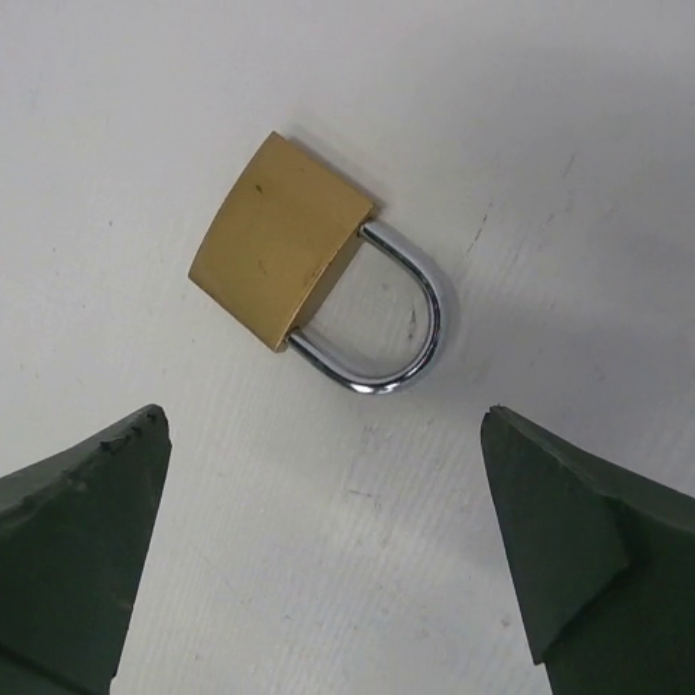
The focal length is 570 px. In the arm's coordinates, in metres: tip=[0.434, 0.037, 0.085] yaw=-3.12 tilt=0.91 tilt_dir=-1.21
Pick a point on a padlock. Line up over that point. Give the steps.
Padlock: at (290, 225)
Spot straight below the gripper: (393, 393)
Gap right in the picture: about -0.035 m
Gap up in the picture: about 0.061 m
Picture right, in the arm's axes = (cos(yaw), sin(yaw)) = (cos(-3.12), sin(-3.12)) = (-1.000, -0.022)
Picture up, in the arm's axes = (-sin(yaw), cos(yaw)) = (0.022, -1.000)
Move = gap right * picture right + gap up * picture up = -0.035 * (-1.000, -0.022) + 0.061 * (0.022, -1.000) = (0.036, -0.060) m
New position = tip + move = (0.434, 0.037) + (0.036, -0.060) = (0.470, -0.023) m
Distance to move = sqrt(0.036^2 + (-0.060)^2) = 0.070 m
Lined up before moving (within 0.02 m)? 0.070 >= 0.02, so no
